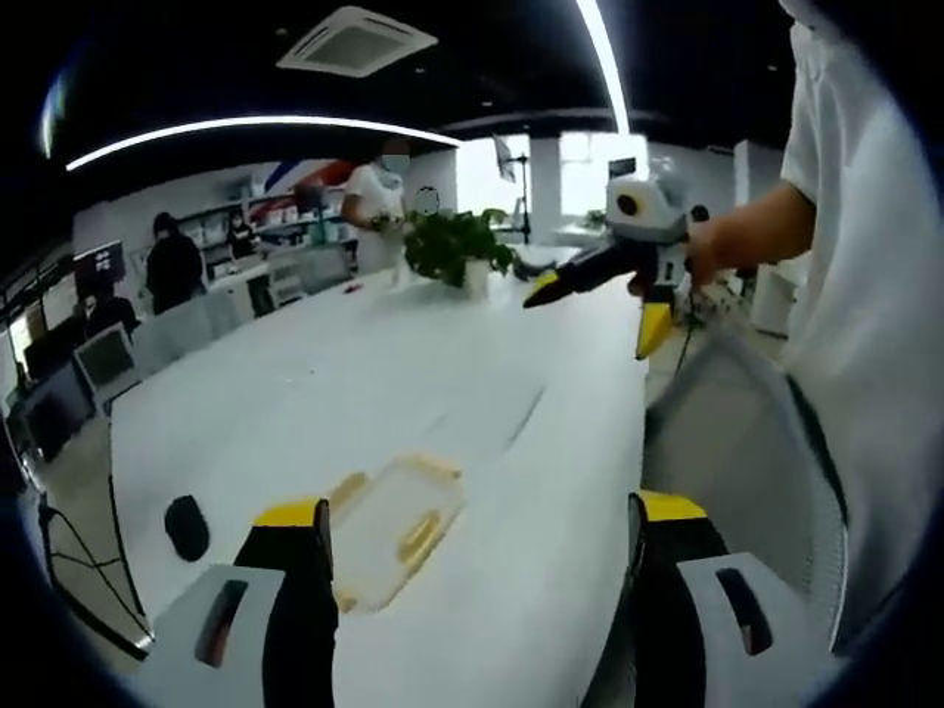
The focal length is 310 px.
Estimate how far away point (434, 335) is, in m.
0.707
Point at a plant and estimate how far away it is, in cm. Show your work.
Position in the image: (440, 242)
Opposite edges: (406, 251), (506, 247)
Size in pixels = √((506 - 406)² + (251 - 247)²) = 100 px
True size ≈ 30.3 cm
Depth = focal length × true size / size in pixels = 310 × 30.3 / 100 = 93.9 cm
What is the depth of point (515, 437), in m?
0.394
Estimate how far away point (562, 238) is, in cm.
435.7
